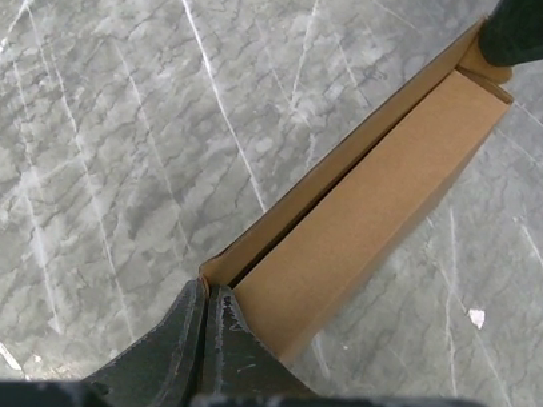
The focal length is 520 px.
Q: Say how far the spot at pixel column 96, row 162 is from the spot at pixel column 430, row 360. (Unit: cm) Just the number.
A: 18.2
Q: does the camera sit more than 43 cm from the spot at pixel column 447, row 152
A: No
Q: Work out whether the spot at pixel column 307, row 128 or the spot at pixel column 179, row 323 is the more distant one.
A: spot at pixel column 307, row 128
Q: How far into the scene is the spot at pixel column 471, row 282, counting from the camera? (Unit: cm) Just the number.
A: 26.2
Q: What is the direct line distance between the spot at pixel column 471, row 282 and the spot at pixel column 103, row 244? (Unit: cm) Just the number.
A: 17.8
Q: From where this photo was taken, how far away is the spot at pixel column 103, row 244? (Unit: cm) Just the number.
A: 23.2
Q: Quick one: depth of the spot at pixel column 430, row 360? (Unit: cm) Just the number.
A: 24.4
